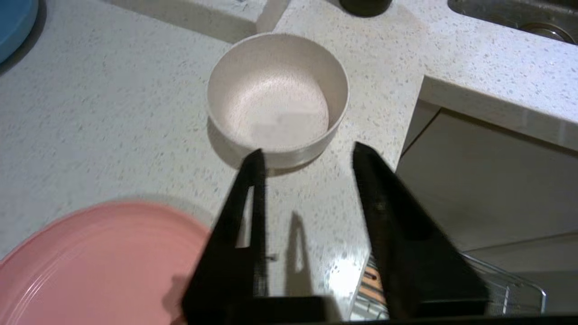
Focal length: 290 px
the cream-white bowl seen at [277, 97] observed depth: 26.7 centimetres
the spot at pixel [235, 157] z distance from camera: 25.3 centimetres
camera-to-spot at pixel [123, 266] distance: 21.6 centimetres
foreground pick, the spot at pixel [539, 169] vs the spot at pixel [337, 34]: The spot at pixel [337, 34]
point-to-point distance the spot at pixel [427, 115]–the cream-white bowl seen at [277, 97]: 19.3 centimetres
closer to viewer the spot at pixel [95, 58] vs the spot at pixel [120, 169]: The spot at pixel [120, 169]
